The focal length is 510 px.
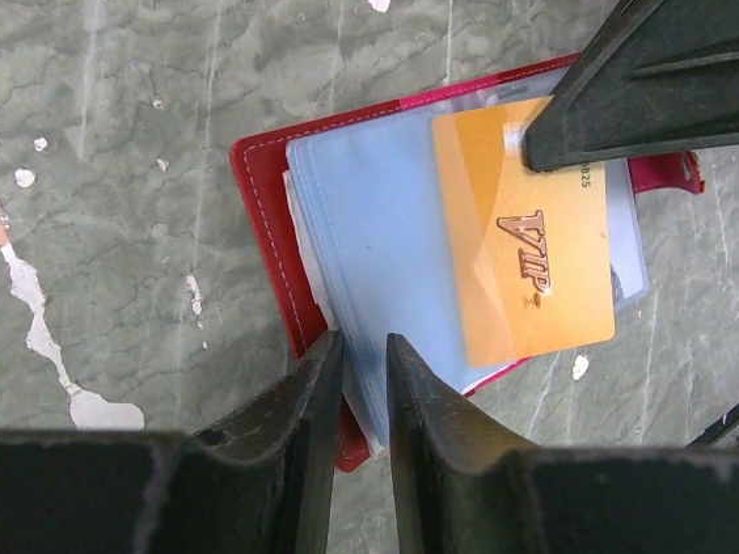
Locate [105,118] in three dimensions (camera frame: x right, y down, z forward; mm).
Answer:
(-65, -39, 126)

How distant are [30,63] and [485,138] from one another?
12.3 cm

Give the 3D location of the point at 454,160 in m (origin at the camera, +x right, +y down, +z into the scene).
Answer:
(0.027, -0.037, 0.162)

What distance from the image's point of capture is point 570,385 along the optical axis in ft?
0.696

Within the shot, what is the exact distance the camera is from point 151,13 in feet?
0.423

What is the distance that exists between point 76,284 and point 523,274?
5.18 inches

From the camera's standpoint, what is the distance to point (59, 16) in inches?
4.71

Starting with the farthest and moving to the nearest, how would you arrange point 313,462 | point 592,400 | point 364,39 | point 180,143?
point 592,400, point 364,39, point 180,143, point 313,462

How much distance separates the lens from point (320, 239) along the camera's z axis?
14.2 cm

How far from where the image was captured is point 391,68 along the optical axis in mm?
162

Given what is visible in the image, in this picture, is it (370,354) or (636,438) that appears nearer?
(370,354)

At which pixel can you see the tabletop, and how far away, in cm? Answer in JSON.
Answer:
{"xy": [108, 94], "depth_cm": 12.6}

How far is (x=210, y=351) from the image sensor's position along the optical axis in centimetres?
14.2

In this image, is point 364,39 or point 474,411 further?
point 364,39

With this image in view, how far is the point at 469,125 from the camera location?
0.161 metres

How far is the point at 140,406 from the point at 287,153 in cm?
7.7

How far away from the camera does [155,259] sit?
13.3 cm
